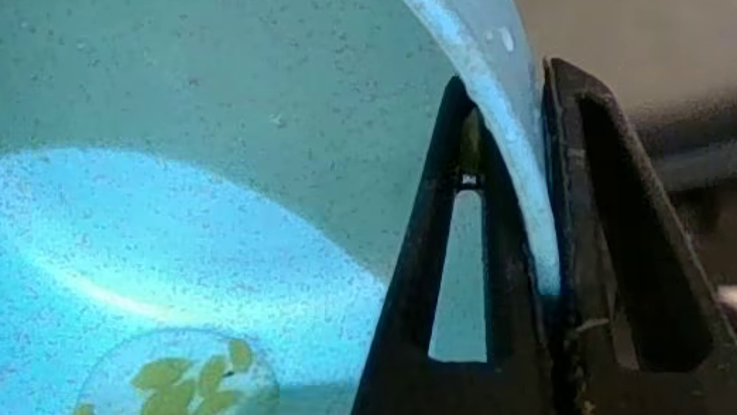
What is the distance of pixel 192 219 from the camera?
0.179m

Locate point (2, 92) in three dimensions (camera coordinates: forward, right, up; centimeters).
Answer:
(16.8, -6.5, 2.1)

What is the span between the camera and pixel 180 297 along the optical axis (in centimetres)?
18.3

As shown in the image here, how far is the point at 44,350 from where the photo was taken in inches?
6.85

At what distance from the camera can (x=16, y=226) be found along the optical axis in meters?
0.177

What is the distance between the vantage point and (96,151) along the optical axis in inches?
6.90

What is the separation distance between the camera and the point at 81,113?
172 millimetres

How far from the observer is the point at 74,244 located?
0.180 m

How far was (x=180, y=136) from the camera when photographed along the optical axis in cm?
17.3

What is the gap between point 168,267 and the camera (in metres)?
0.182
